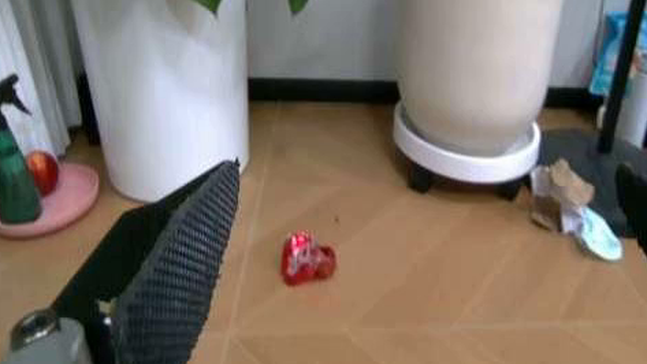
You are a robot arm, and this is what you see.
The red wrapper @ (308, 259) length, in centimetres? Answer: Approx. 11.0 centimeters.
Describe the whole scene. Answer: A gripper with black textured fingers is above a light brown wood-look floor, with a crumpled shiny red item lying in the middle. Behind it are a tall white planter and a cream pot on a white wheeled stand, in front of a pale wall with a black baseboard. A green spray bottle and a red, round fruit-like object sit on a pink dish at the left, and crumpled brown and pale litter lies on the right.
Report the depth value at the red wrapper @ (308, 259). Give it in centimetres. Answer: Approx. 86.6 centimeters.
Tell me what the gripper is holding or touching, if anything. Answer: Nothing
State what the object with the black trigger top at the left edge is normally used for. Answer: Spraying liquid
